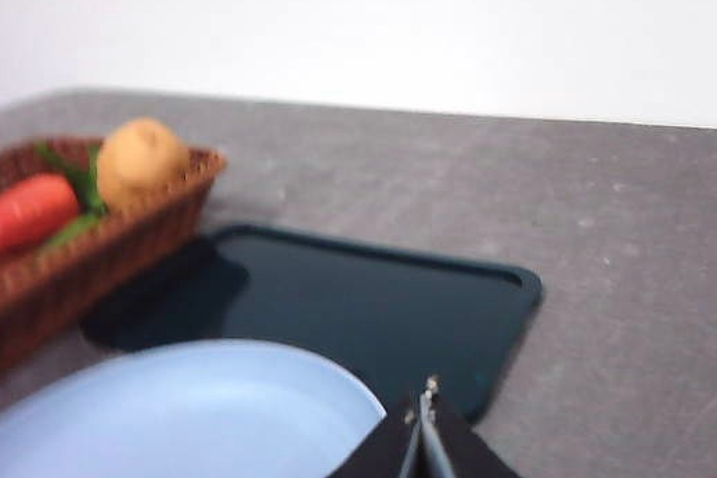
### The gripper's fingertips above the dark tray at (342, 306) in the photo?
No.

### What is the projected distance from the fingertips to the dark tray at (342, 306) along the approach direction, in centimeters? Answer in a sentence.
Looking down the gripper's axis, the fingertips are behind the dark tray at (342, 306) by 25.0 centimeters.

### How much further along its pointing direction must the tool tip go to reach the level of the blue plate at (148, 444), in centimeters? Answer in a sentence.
The along-axis distance from the fingertips to the blue plate at (148, 444) works out to 14.4 centimeters.

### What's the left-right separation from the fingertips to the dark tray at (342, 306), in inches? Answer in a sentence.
The left/right gap between the gripper fingers and the dark tray at (342, 306) measures 1.9 inches left.

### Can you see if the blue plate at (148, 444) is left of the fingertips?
yes

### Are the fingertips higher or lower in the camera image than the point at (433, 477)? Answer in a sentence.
In the camera image, the fingertips appear higher than the point at (433, 477).

